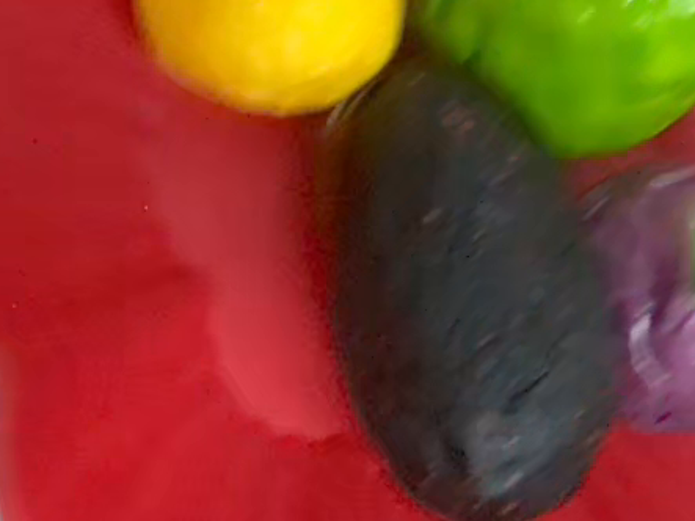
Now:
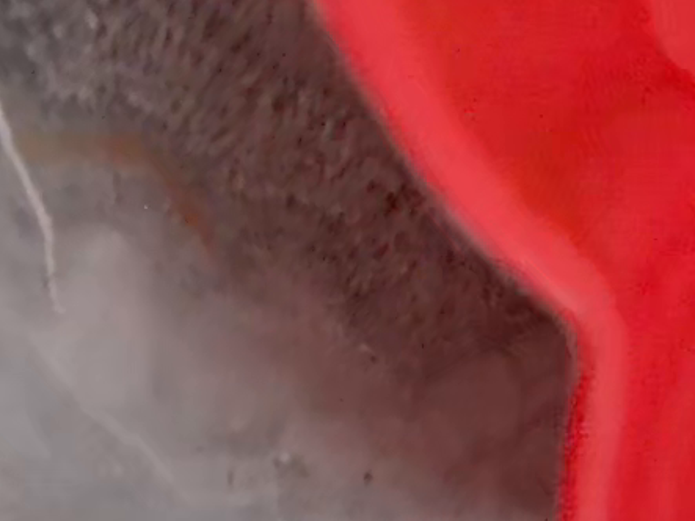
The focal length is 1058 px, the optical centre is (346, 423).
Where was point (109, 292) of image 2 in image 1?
out of view
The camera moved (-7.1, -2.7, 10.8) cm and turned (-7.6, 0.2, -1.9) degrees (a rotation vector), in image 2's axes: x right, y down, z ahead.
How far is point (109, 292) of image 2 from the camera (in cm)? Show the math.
Match in image 1: out of view, so can't triangulate
Depth by eye ≈ 10.2 cm
